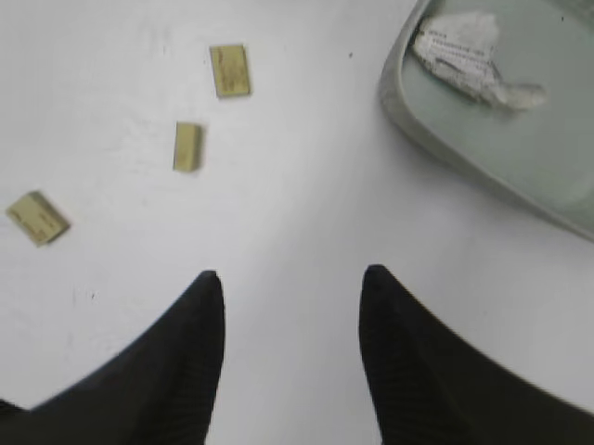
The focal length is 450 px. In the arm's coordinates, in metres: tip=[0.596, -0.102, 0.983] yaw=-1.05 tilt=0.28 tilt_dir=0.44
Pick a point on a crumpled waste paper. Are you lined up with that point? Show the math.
Crumpled waste paper: at (473, 56)
Going straight down, the gripper lands at: (282, 198)
Offset right in the image ≈ 0.120 m
Offset up in the image ≈ 0.093 m
Image right, in the arm's axes = (cos(yaw), sin(yaw)) = (cos(-1.05), sin(-1.05)) = (0.498, -0.867)
Image up, in the arm's axes = (-sin(yaw), cos(yaw)) = (0.867, 0.498)
Move = offset right · image right + offset up · image up = 0.120 · (0.498, -0.867) + 0.093 · (0.867, 0.498) = (0.140, -0.058) m
Goal = tip + move = (0.596, -0.102) + (0.140, -0.058) = (0.736, -0.160) m
Distance to move = √(0.140² + (-0.058)²) = 0.152 m
Lined up (within 0.02 m)? 0.152 ≥ 0.02, so no
